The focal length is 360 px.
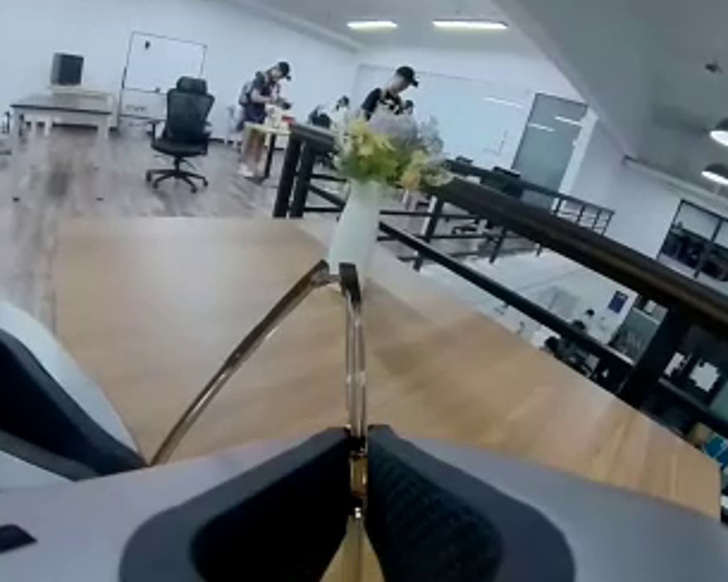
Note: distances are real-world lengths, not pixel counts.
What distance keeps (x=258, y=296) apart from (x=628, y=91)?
5010 millimetres

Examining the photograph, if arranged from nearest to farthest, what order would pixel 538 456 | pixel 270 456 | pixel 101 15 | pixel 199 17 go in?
pixel 270 456 → pixel 538 456 → pixel 101 15 → pixel 199 17

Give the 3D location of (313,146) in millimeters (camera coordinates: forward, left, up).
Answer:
(1420, 210, 602)

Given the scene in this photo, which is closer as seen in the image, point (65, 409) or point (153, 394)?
point (65, 409)

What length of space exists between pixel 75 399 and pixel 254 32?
6657mm

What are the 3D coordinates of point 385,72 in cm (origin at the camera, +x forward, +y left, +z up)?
(501.1, -34.8, 340.2)

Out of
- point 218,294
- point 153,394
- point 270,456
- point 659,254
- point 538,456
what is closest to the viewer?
point 270,456

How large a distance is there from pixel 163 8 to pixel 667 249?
9097 mm

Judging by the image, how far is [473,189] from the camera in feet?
2.94

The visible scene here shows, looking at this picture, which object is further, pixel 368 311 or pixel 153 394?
pixel 368 311

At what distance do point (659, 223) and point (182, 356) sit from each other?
7.11m

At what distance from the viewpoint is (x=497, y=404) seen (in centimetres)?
53.8

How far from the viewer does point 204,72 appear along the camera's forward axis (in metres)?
4.81

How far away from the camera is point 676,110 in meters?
3.77

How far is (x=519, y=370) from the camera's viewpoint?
2.093ft

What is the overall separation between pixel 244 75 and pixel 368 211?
5.93 meters

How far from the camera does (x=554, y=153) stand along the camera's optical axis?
433.3 cm

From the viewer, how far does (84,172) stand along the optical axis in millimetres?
3108

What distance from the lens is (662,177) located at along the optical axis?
4902mm

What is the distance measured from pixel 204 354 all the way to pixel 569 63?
12.200 feet

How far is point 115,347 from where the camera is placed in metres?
0.42

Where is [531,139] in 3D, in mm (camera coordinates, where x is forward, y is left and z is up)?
(4455, -2332, 2058)

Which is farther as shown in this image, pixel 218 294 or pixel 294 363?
pixel 218 294
